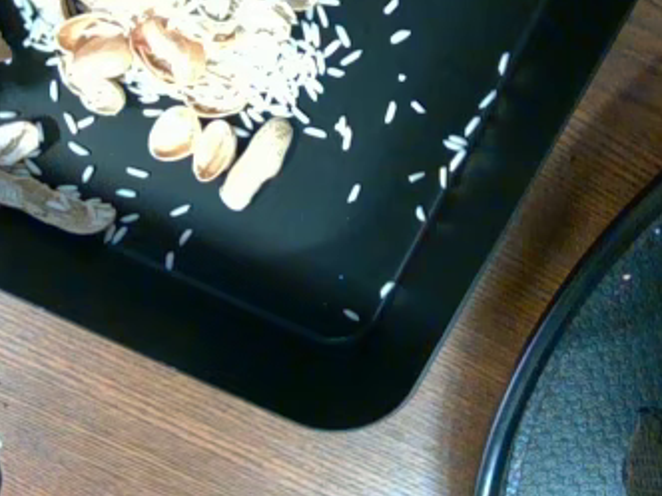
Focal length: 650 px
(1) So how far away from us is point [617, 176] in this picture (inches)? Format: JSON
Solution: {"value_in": 8.1}
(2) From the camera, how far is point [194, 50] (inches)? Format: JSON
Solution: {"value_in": 7.2}
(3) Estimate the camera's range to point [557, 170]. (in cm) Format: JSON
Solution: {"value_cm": 20.6}
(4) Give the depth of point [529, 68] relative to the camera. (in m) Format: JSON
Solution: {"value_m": 0.191}
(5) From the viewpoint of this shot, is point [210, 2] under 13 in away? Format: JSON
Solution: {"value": true}
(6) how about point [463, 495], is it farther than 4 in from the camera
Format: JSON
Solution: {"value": true}
